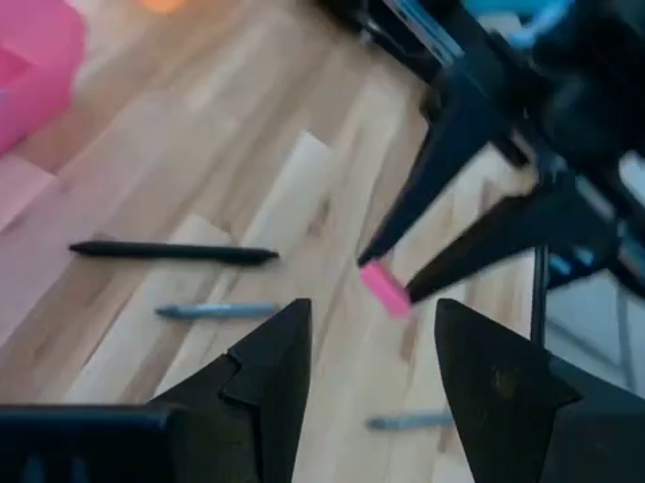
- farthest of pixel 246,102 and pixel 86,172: Pixel 246,102.
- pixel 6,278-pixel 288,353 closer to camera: Pixel 288,353.
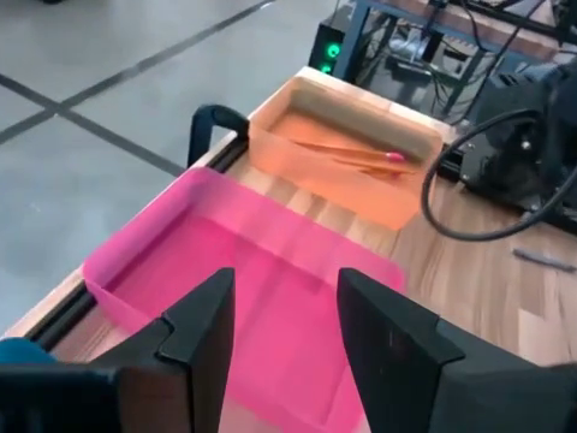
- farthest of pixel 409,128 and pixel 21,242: Pixel 21,242.
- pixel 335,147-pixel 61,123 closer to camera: Pixel 335,147.
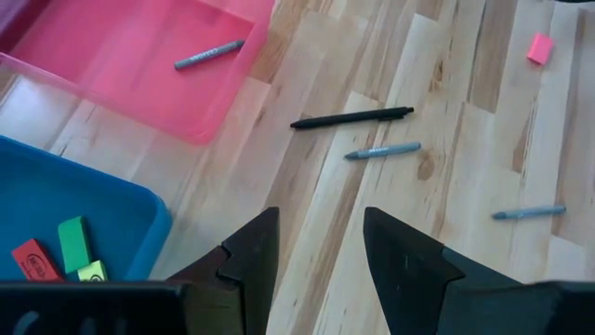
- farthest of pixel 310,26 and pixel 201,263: Pixel 310,26.
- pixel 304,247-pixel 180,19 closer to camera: Pixel 304,247.
